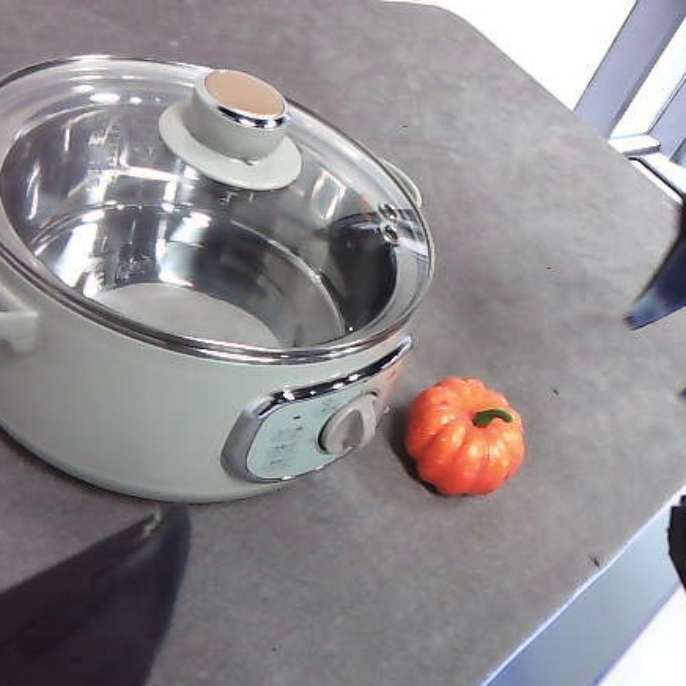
the pot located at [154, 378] distance from viewpoint: 0.314 m
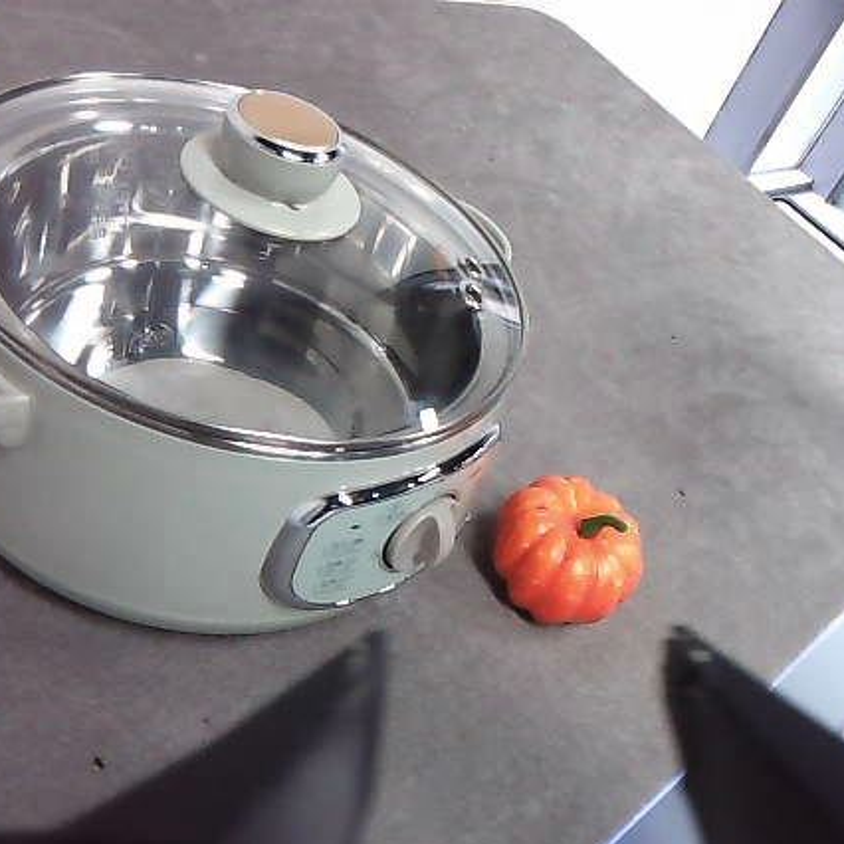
the pot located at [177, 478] distance from viewpoint: 0.314 m
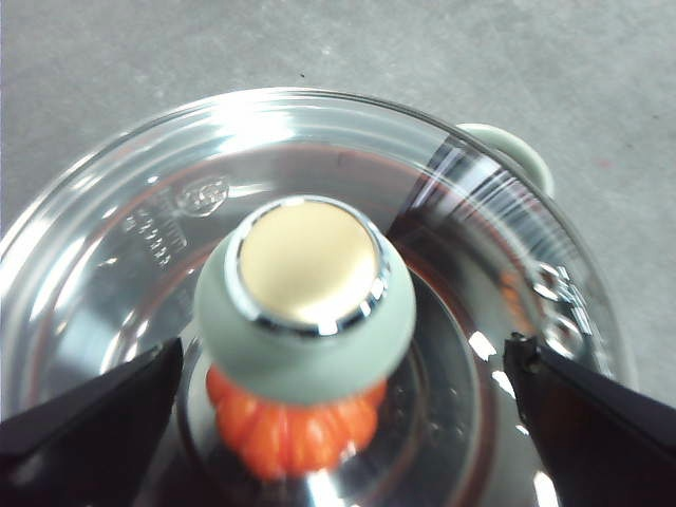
the pumpkin distance from viewpoint: 0.206 m
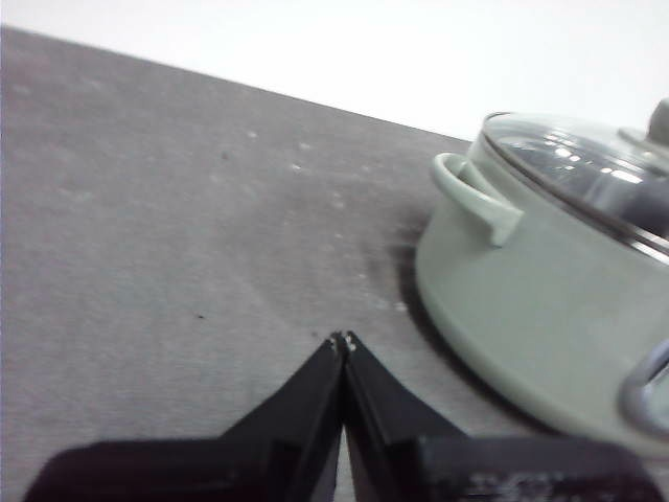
the pot located at [543, 281] distance from viewpoint: 0.266 m
